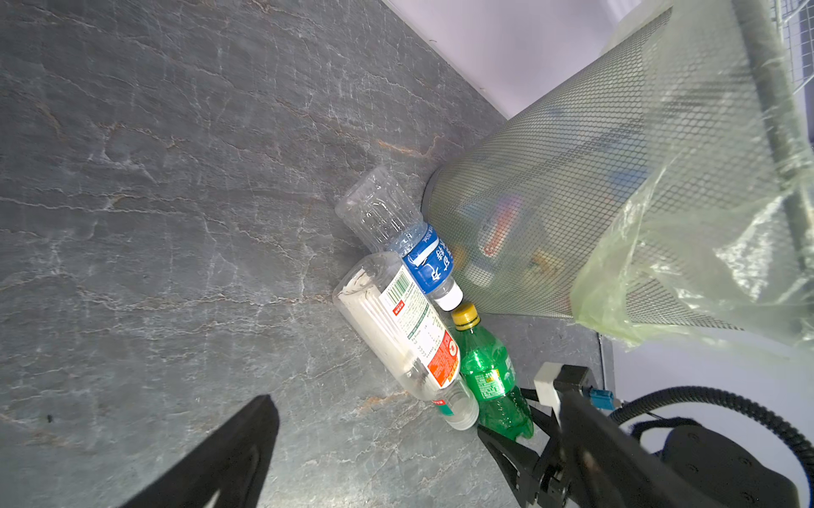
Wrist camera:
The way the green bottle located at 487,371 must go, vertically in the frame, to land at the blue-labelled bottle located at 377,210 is up.
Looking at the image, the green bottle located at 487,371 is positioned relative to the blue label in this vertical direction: down.
